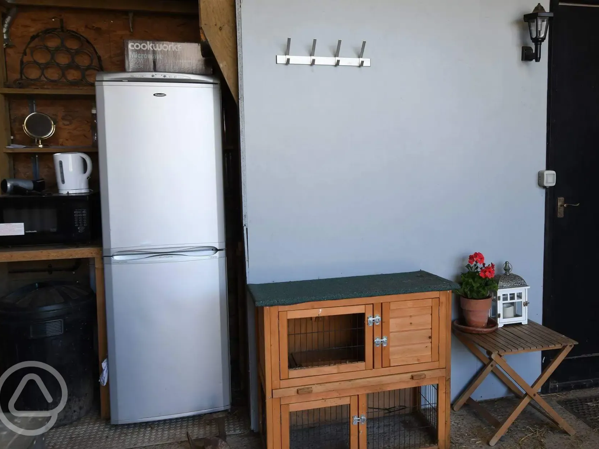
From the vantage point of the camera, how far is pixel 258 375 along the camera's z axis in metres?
2.53

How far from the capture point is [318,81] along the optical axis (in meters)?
2.49

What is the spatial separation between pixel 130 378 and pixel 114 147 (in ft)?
3.98

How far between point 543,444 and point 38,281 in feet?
9.93

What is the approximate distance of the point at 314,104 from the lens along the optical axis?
2.50m

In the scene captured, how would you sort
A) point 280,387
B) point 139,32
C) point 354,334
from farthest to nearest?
point 139,32
point 354,334
point 280,387

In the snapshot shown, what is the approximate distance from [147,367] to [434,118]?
2.05 m

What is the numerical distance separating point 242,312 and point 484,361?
1430 mm

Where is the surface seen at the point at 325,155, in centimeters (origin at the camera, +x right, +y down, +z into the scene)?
(14, -36, 253)

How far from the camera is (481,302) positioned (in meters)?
2.54

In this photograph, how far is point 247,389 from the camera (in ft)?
9.43

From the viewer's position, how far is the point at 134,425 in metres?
2.71

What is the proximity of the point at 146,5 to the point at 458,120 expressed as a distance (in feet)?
6.83

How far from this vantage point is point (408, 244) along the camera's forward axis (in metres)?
2.66

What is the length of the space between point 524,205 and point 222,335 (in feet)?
6.16

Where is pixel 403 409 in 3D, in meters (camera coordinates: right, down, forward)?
(0.58, 1.04, 2.72)

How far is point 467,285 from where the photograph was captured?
261 centimetres

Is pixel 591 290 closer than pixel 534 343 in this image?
No

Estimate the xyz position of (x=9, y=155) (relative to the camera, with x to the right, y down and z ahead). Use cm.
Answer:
(-182, -43, 311)

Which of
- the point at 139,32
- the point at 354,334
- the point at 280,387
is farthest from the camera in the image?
the point at 139,32

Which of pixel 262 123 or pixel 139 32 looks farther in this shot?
pixel 139 32

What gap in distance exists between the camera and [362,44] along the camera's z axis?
2491 mm

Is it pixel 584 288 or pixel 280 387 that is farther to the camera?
pixel 584 288
